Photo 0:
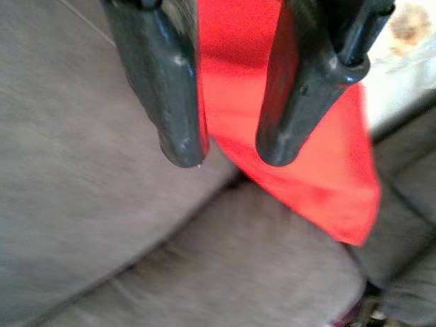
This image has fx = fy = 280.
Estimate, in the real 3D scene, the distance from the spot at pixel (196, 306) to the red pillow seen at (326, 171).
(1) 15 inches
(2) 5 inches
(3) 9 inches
3

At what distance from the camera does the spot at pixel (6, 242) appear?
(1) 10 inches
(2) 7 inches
1

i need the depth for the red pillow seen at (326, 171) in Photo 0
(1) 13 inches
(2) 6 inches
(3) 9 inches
3

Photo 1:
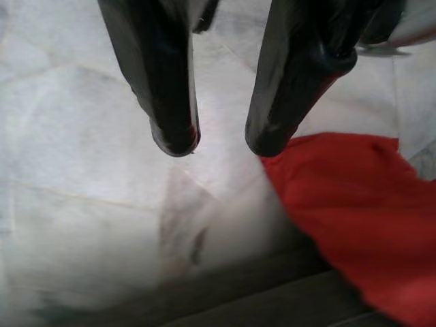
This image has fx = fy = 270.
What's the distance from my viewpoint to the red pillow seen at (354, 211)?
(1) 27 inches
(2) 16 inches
2

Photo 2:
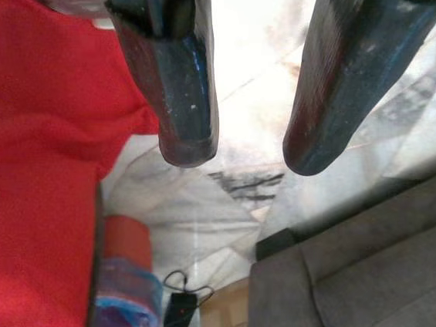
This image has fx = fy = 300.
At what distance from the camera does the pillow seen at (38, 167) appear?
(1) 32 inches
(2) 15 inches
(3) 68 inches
2

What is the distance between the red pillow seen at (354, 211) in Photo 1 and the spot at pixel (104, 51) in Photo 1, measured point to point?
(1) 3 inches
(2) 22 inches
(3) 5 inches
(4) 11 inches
2

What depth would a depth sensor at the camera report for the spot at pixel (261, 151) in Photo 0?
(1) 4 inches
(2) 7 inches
1

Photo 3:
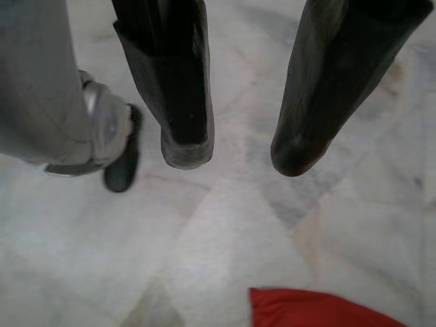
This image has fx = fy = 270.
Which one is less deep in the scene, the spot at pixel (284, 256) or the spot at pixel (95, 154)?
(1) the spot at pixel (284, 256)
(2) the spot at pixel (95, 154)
2

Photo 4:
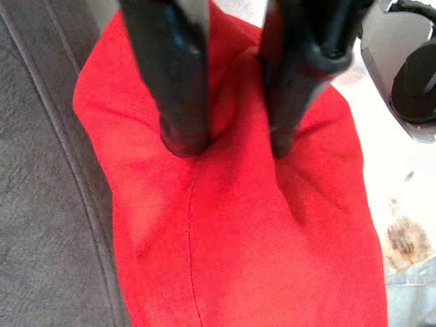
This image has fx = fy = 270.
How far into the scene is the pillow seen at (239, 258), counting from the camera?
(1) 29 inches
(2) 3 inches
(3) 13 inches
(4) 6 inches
2

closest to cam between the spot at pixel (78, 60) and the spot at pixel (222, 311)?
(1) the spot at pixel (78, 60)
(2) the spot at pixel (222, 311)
2

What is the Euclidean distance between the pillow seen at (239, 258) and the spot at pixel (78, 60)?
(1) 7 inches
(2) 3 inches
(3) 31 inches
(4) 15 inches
1

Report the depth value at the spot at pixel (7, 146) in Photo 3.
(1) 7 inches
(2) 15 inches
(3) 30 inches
1

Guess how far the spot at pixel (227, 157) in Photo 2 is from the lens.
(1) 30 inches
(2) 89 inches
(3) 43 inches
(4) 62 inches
1

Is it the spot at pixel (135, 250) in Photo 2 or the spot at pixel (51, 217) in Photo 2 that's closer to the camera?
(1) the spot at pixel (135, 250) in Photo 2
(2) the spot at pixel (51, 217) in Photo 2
2

